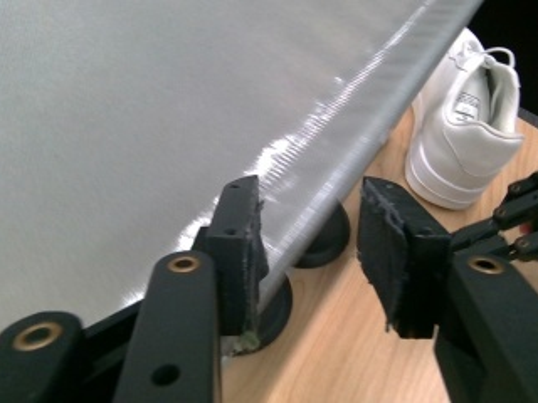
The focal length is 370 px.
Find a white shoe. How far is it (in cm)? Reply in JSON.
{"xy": [466, 143], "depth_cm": 32.6}
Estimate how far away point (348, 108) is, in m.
0.161
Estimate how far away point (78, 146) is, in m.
0.133
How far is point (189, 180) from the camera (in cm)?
13.4
